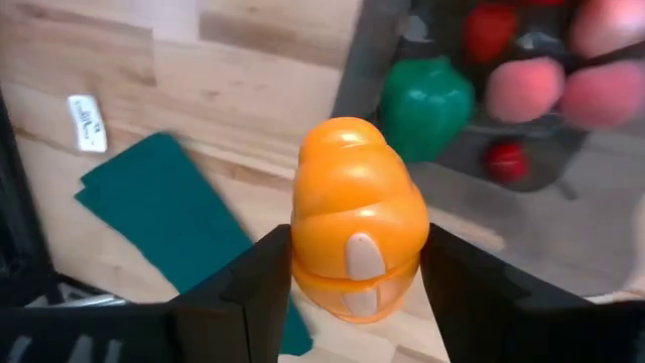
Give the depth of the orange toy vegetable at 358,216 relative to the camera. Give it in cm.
about 8.6cm

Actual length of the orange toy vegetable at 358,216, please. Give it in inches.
about 2.4in

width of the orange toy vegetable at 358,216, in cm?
about 3.9cm

